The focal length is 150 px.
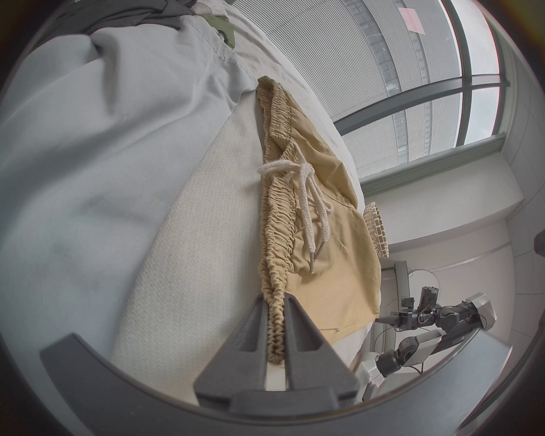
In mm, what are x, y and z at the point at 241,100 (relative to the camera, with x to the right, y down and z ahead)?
(-35, -135, 138)

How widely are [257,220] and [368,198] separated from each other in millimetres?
2239

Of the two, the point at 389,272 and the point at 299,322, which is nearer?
the point at 299,322

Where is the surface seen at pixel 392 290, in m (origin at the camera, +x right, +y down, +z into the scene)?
(1.919, 1.150, 1.768)

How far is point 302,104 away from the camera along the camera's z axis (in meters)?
0.352

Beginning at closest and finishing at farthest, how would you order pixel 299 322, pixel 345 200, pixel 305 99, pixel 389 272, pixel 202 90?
pixel 299 322
pixel 202 90
pixel 345 200
pixel 305 99
pixel 389 272

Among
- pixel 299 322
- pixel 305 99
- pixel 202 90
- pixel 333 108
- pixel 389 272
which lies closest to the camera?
pixel 299 322

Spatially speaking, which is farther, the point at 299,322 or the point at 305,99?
the point at 305,99

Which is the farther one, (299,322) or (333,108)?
(333,108)

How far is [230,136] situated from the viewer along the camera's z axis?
118 mm

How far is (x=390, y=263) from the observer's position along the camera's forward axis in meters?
1.860

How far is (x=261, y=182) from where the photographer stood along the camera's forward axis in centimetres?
13.1

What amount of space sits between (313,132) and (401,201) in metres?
2.134

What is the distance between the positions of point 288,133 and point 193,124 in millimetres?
109

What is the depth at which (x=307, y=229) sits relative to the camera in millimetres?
116

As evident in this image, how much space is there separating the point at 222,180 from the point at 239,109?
3.76 inches

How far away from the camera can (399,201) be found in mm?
1546

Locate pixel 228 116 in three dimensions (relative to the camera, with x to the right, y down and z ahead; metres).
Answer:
(-0.041, -0.096, 0.119)

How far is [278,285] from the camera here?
0.261ft

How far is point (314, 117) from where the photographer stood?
1.328ft

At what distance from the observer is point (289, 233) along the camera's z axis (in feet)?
0.357

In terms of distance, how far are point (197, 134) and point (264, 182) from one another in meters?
0.066

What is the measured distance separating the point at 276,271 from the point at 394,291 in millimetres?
2780
